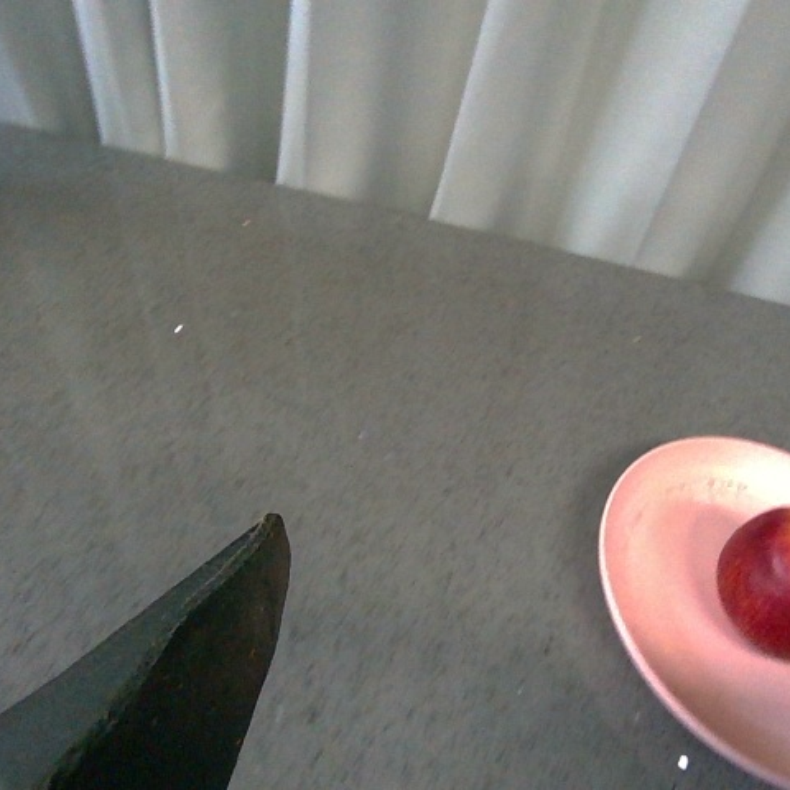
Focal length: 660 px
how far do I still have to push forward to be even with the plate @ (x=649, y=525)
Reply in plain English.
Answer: The gripper's remaining advance to be level with the plate @ (x=649, y=525) is 9.7 inches.
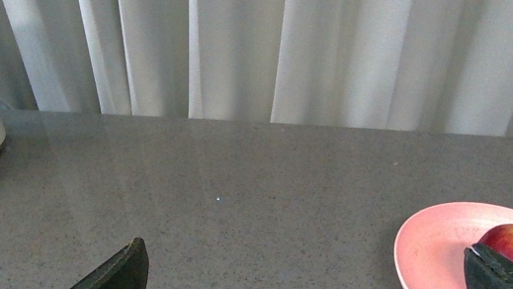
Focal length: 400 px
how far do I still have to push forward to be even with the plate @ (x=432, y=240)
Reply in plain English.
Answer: The gripper's remaining advance to be level with the plate @ (x=432, y=240) is 10.9 inches.
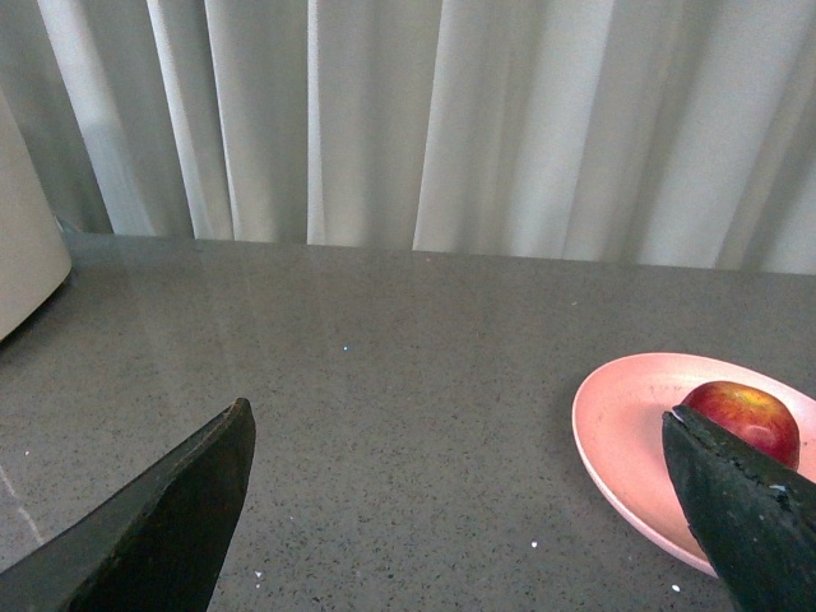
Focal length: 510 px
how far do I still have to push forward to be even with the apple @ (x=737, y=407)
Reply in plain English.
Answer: The gripper's remaining advance to be level with the apple @ (x=737, y=407) is 7.7 inches.
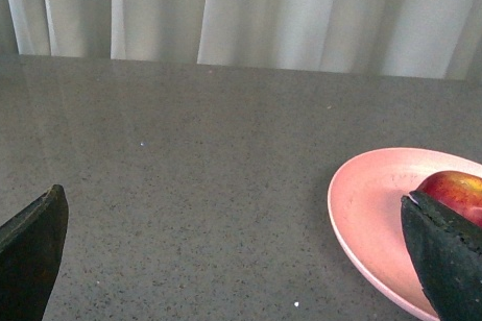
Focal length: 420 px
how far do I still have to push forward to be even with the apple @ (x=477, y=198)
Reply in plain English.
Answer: The gripper's remaining advance to be level with the apple @ (x=477, y=198) is 7.5 inches.
